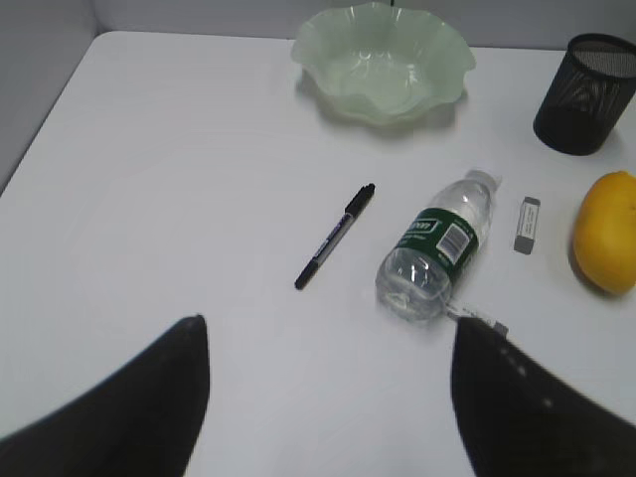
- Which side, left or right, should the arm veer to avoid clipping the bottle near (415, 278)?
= left
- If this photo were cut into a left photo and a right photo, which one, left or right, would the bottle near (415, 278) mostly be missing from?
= left
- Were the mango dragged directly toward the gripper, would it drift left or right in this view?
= left
